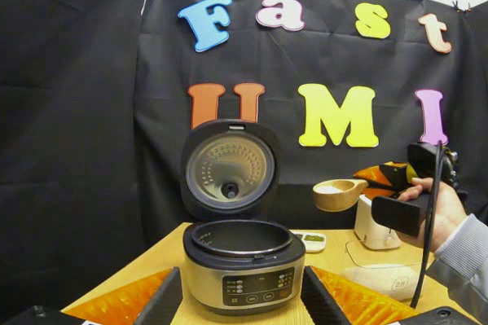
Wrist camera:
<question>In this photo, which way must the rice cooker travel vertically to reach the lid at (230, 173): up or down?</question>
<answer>Up.</answer>
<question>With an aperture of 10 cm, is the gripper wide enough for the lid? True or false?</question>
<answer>False.</answer>
